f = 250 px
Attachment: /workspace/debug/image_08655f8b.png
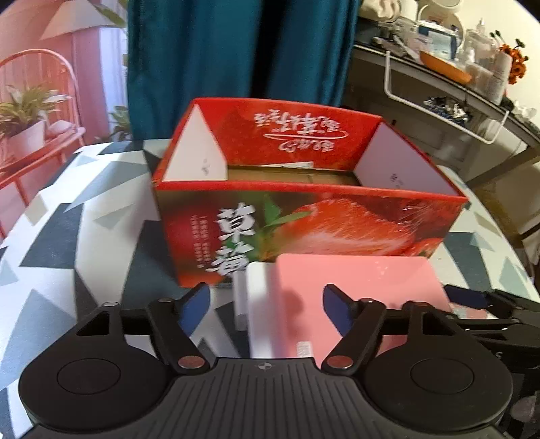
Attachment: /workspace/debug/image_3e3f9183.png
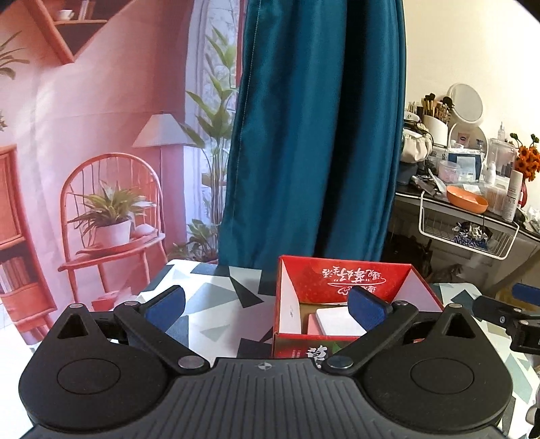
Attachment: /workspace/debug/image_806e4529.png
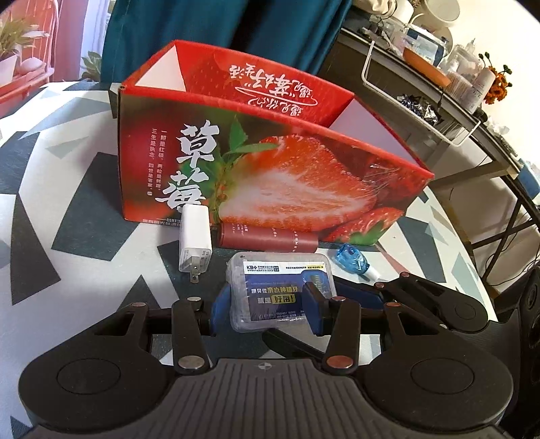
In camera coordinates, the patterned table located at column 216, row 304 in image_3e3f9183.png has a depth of 54.9cm.
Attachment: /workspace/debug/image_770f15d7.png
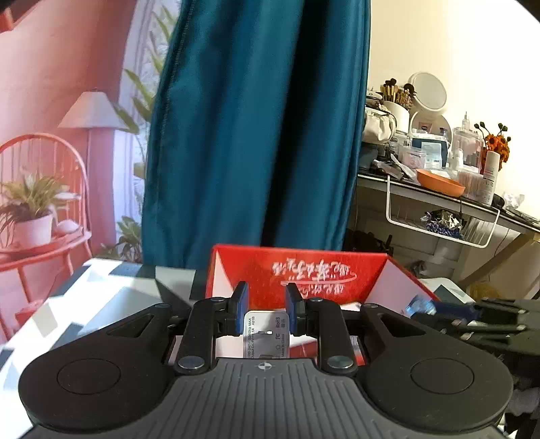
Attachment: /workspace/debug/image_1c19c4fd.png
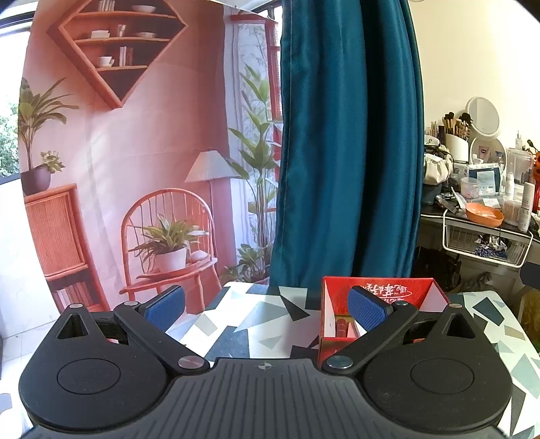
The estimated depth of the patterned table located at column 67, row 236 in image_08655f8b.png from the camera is 27.3cm.
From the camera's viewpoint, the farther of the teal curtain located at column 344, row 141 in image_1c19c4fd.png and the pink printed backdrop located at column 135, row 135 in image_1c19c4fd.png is the pink printed backdrop.
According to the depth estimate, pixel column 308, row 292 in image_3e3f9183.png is 53.5cm from the camera.
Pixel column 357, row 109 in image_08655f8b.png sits 93.5cm from the camera.
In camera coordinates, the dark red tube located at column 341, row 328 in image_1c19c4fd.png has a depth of 56.2cm.
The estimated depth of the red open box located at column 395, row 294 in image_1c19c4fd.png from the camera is 57.4cm.
